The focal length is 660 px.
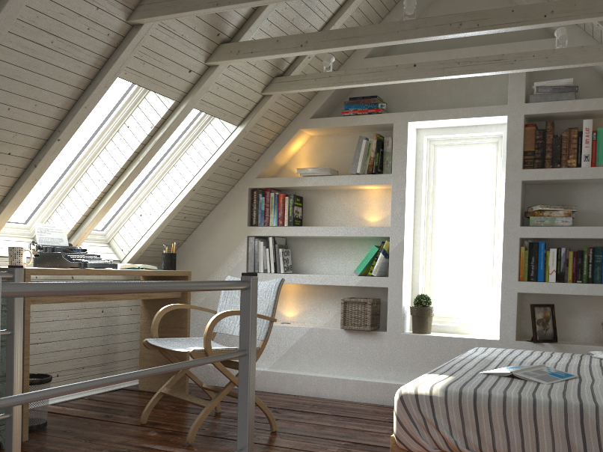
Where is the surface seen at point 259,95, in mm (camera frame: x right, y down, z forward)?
(-251, -773, 4024)

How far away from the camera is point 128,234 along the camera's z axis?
443cm

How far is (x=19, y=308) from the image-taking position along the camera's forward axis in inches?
78.0

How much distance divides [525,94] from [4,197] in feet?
9.49

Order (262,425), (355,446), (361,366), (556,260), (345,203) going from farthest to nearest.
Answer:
(345,203), (361,366), (556,260), (262,425), (355,446)

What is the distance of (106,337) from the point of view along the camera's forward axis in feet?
14.1

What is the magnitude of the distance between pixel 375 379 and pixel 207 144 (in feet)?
5.99

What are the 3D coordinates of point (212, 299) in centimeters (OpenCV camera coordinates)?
(-64, 53, 469)

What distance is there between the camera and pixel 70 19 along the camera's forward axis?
2741 millimetres

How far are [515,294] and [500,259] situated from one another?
0.31m

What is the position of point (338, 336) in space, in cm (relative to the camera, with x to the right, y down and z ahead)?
(24, 72, 426)

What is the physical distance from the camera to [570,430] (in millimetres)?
1924

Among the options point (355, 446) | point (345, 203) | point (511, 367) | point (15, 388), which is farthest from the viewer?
point (345, 203)

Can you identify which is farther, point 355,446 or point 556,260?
point 556,260

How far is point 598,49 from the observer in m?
3.24

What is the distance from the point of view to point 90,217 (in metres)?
3.80

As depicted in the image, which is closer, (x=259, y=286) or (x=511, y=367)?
(x=511, y=367)

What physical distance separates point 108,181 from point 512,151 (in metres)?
2.32

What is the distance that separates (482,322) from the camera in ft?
13.6

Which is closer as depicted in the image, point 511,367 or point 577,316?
point 511,367

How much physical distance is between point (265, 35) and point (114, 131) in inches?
38.3

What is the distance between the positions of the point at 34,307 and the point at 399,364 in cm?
221

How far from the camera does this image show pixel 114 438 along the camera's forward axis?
122 inches
